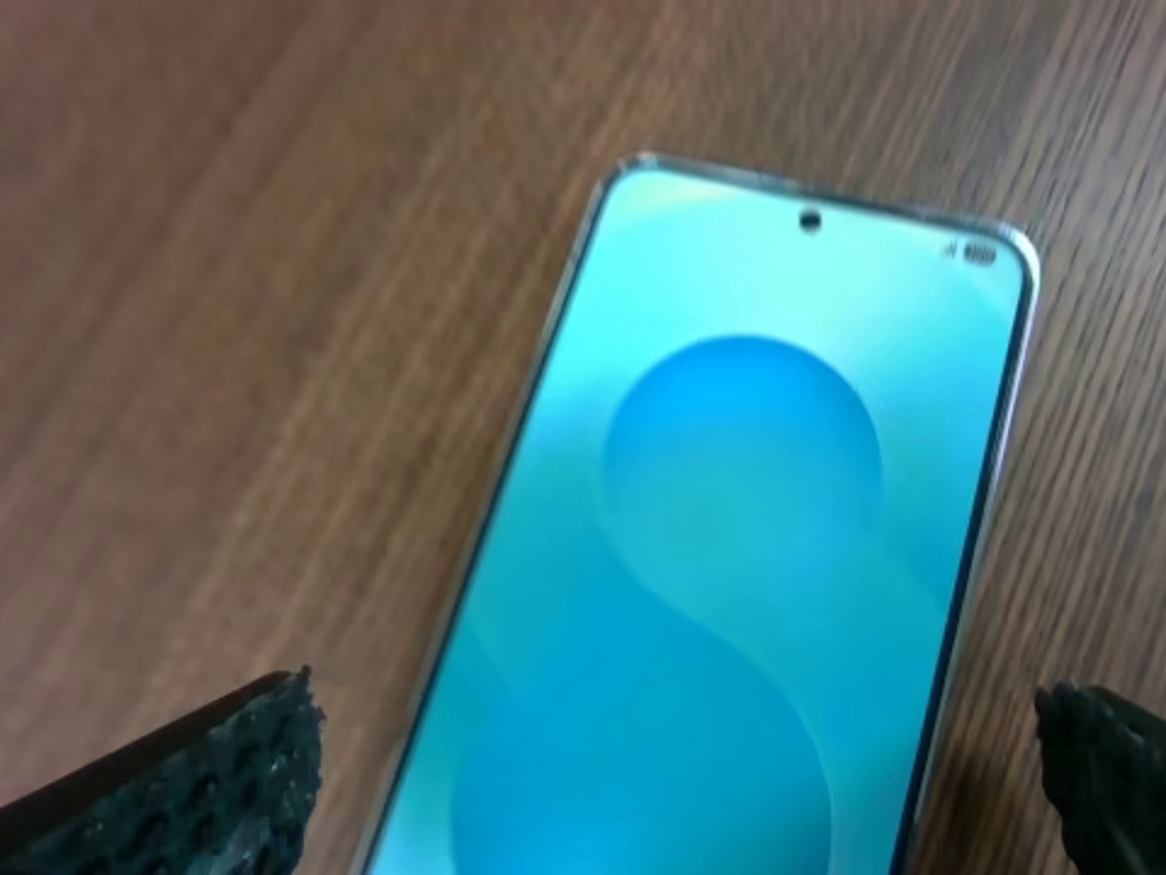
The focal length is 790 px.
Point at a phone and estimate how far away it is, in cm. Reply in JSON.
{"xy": [678, 720], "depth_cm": 10.6}
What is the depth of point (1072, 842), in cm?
9.7
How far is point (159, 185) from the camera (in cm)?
14.4
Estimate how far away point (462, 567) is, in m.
0.122
